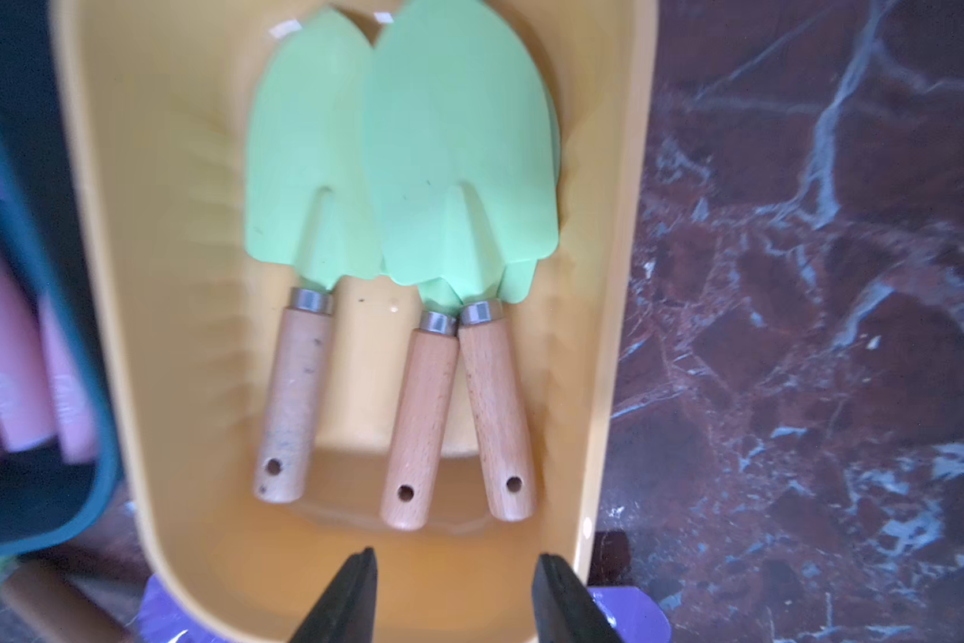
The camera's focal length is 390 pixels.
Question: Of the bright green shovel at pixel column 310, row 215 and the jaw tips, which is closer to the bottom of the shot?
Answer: the jaw tips

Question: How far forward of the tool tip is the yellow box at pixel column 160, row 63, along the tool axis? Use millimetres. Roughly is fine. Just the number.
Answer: 93

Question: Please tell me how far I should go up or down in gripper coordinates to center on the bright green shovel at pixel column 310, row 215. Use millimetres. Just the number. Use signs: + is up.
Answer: 60

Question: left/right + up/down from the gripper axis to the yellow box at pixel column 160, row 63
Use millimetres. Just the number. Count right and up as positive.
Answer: (-100, 109)

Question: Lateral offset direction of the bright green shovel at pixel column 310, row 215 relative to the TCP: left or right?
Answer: left

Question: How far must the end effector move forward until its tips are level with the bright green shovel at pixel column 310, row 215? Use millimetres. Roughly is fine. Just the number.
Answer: 113

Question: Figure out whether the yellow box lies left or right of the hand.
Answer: left

